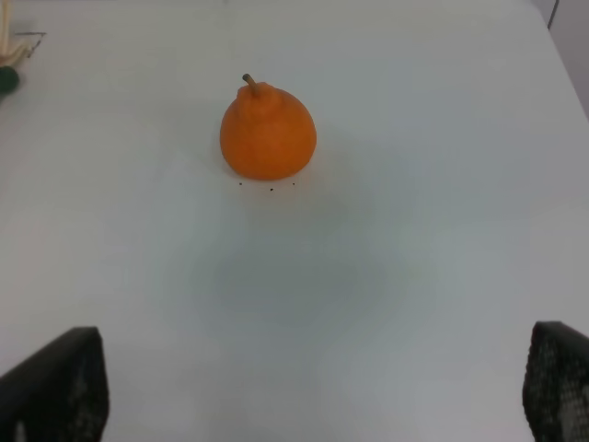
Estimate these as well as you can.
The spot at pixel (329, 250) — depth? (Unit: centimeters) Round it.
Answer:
45
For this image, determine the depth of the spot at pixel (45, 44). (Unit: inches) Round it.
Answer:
25
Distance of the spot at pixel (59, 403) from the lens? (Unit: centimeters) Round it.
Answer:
10
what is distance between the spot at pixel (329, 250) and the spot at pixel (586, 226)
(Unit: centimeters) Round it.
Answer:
21
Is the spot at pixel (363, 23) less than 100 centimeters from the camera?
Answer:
yep
